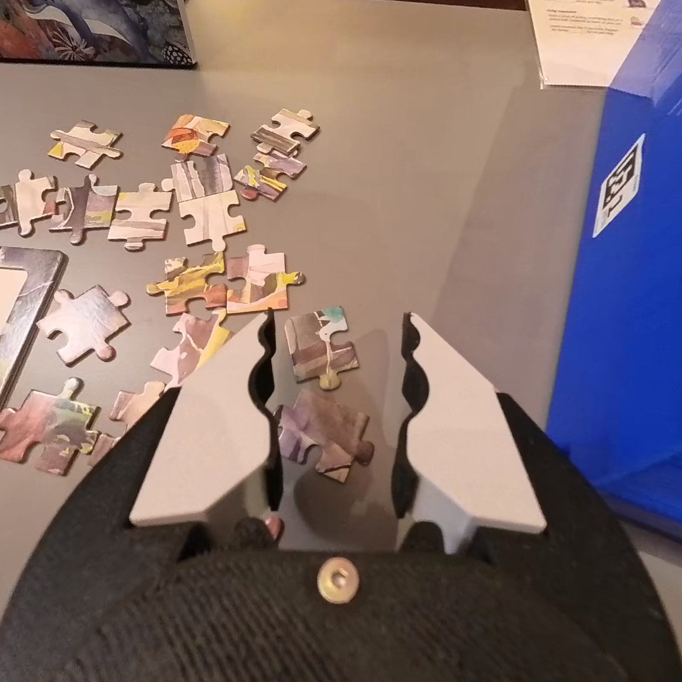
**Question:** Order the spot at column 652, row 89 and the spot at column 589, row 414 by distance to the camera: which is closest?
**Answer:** the spot at column 589, row 414

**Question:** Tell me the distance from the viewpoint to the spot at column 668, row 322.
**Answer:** 97 millimeters

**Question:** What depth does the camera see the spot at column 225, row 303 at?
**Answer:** 177 millimeters

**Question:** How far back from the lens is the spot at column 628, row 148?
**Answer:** 172 millimeters

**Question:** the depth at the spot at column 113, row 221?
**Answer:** 196 millimeters

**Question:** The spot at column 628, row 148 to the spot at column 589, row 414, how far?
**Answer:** 144 millimeters

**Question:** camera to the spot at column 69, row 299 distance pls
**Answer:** 176 millimeters

